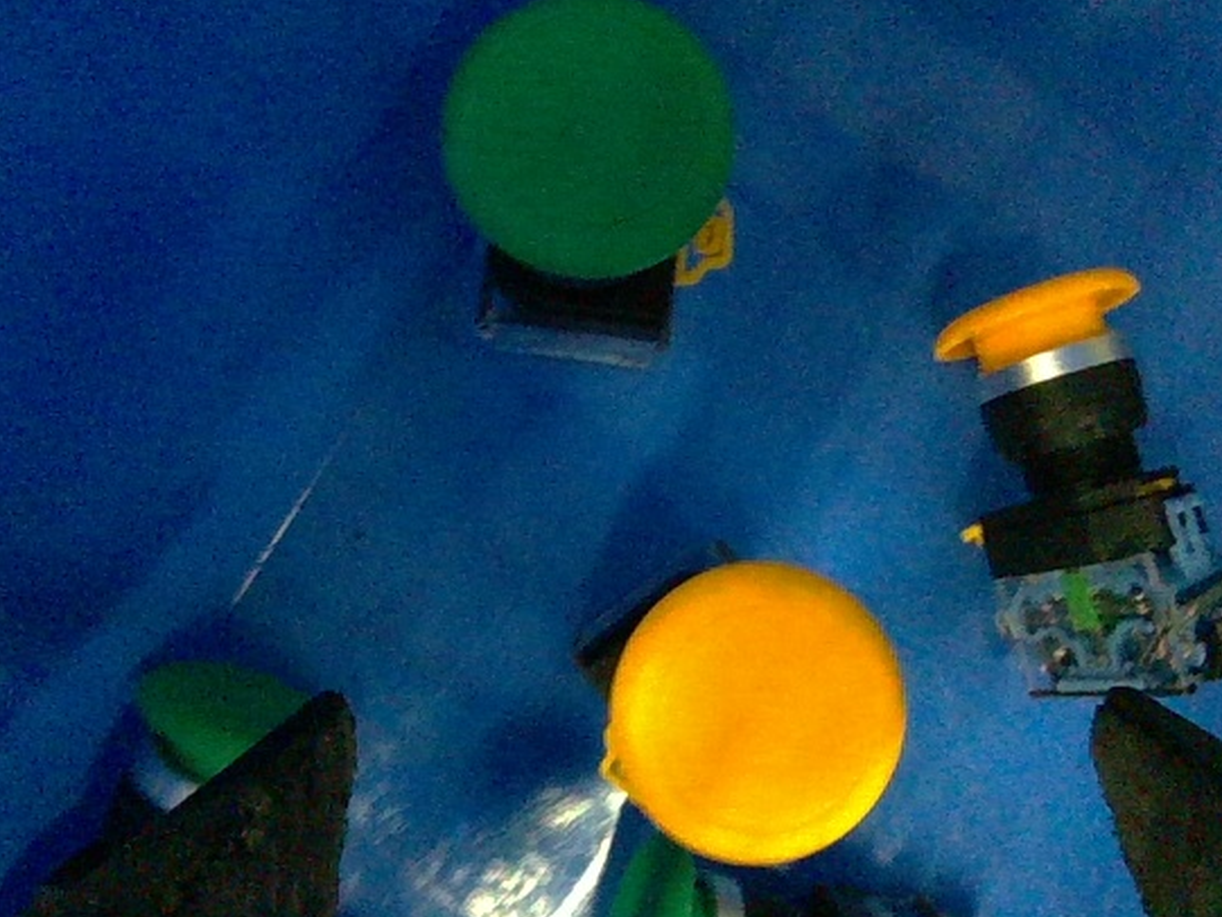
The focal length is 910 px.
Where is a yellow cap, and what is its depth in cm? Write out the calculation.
Pixel: (755, 703)
Edge pixels: (651, 611), (865, 815)
Span in pixels = √((865 - 651)² + (815 - 611)²) = 296 px
Actual span ≈ 3.6 cm
Distance from the camera = focal length × actual span / span in pixels = 910 × 3.6 / 296 = 11.1 cm
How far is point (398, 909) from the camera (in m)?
0.169
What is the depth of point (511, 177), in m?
0.118
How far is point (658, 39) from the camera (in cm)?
12.1
